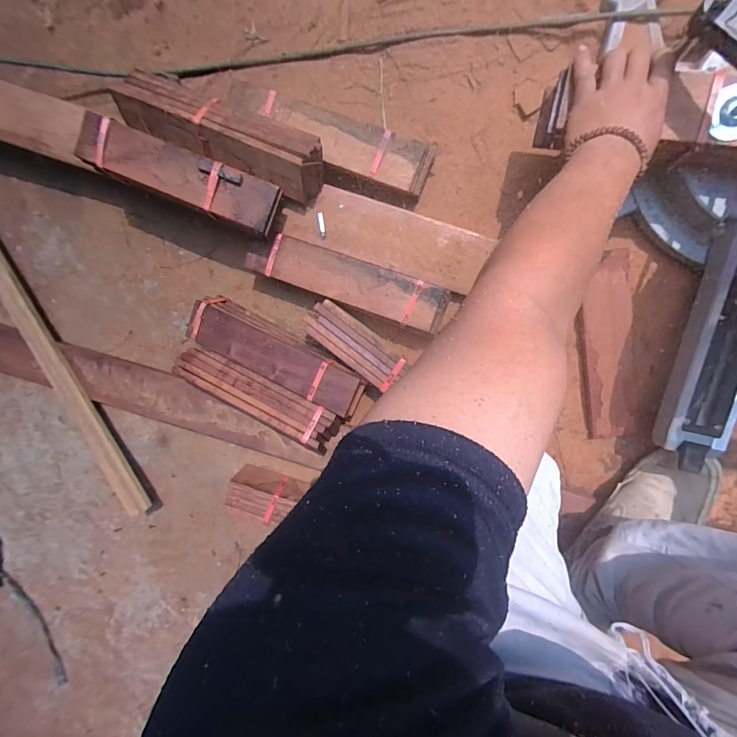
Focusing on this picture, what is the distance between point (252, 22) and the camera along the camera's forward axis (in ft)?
2.088

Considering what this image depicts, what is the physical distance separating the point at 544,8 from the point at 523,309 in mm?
561

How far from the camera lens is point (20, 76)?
2.309 feet

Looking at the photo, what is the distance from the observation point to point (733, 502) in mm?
560

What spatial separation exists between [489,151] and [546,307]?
429 millimetres

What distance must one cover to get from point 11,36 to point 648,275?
1.321 m

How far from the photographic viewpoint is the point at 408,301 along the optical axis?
1.811 feet

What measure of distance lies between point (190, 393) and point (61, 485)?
394 mm

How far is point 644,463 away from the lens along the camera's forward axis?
0.551 meters

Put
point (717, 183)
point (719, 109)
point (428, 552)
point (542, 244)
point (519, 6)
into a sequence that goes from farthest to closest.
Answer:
point (519, 6) > point (717, 183) > point (719, 109) > point (542, 244) > point (428, 552)

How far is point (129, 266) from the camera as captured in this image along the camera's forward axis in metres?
0.776

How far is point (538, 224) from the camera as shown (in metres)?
0.263

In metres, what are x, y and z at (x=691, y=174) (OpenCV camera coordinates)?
(0.382, -0.229, 0.452)

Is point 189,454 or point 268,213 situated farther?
point 189,454

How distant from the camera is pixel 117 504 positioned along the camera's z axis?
79.9 cm

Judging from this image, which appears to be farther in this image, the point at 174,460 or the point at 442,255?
the point at 174,460

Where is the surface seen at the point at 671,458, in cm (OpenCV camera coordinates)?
(41.9, 12.4, 52.9)

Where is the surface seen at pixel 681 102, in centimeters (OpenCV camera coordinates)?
(31.8, -27.1, 39.0)

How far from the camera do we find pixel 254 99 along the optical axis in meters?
0.583

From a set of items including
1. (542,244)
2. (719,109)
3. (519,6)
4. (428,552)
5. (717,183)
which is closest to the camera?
(428,552)

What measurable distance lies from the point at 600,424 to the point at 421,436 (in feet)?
1.632

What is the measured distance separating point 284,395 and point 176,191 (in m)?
0.340

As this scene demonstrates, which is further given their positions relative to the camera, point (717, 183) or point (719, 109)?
point (717, 183)
